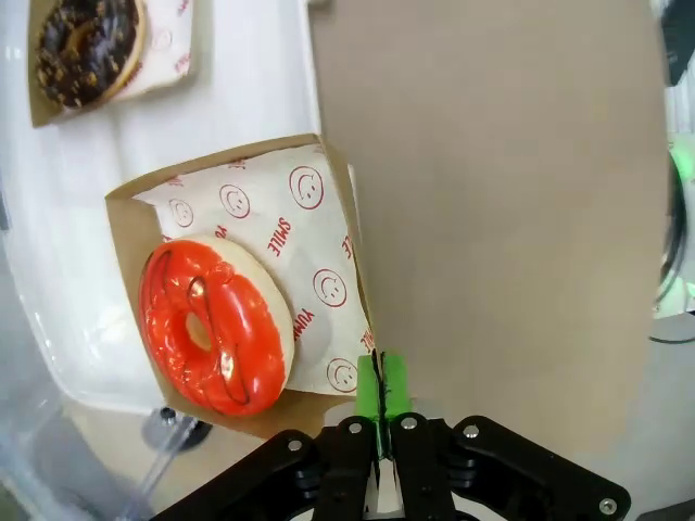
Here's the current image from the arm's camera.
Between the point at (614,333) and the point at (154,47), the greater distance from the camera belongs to the point at (614,333).
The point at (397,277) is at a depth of 26 cm.
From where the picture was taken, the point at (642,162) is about 22 cm away.
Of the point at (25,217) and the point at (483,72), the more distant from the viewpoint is the point at (25,217).
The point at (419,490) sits 7 cm from the camera.
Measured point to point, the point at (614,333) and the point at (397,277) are 19 cm apart.
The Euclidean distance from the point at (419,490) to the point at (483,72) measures 23 cm.
